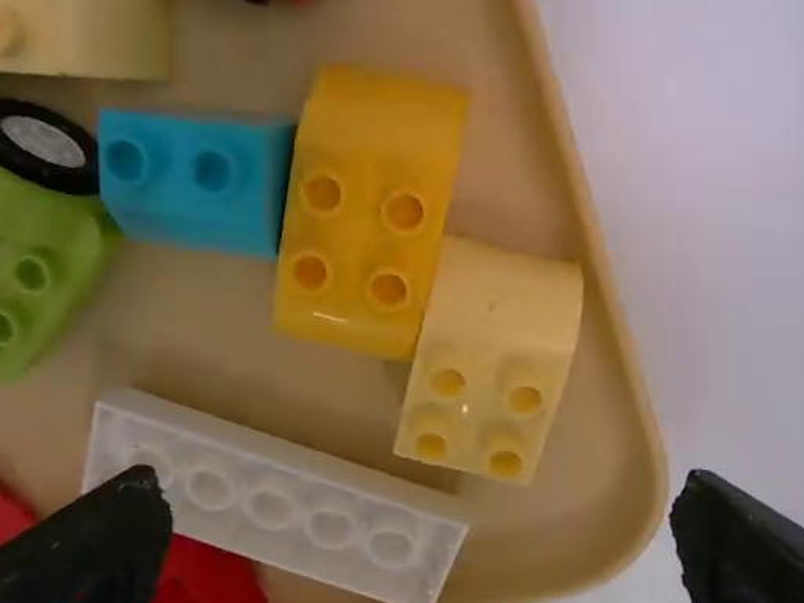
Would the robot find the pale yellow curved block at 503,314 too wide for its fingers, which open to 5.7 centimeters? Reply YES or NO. NO
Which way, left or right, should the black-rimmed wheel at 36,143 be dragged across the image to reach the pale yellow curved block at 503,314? Right
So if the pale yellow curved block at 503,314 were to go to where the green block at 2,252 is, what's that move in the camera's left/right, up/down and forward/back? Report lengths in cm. Left by 10.7 centimeters, up by 1.3 centimeters and forward by 0.5 centimeters
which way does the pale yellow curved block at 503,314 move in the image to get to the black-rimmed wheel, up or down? Up
